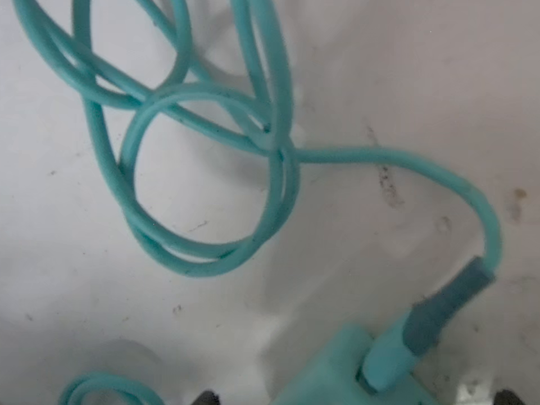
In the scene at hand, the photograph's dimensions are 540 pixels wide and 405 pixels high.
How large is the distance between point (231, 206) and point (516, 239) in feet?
0.27

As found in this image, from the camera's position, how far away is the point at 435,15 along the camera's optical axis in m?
0.08

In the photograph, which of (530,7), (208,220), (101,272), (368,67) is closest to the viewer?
(530,7)

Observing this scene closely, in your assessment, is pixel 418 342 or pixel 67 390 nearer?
pixel 418 342

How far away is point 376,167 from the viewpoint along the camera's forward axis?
9.7 centimetres

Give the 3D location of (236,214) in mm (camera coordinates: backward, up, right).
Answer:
(-121, -3, -9)

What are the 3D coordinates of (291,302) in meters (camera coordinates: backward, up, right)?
(-0.118, -0.028, 0.008)

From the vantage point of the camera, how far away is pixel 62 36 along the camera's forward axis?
0.09 metres

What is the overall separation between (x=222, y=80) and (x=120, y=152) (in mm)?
33

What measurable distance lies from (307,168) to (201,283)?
53 mm

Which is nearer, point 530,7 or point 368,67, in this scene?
point 530,7

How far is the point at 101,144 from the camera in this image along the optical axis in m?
0.10

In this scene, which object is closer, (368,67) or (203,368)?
(368,67)

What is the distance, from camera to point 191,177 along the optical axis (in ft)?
0.41

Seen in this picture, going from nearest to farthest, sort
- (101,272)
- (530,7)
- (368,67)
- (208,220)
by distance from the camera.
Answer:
(530,7)
(368,67)
(208,220)
(101,272)

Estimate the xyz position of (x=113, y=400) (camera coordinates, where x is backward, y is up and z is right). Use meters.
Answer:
(-0.163, -0.070, -0.056)

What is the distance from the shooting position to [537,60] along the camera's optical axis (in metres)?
0.07

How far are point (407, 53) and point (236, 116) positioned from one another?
0.153ft

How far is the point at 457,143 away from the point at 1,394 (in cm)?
21.1

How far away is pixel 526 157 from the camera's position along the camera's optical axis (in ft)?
0.26

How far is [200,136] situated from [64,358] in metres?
0.11

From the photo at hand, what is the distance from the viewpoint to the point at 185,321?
0.14 meters

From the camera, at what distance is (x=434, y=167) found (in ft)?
0.29
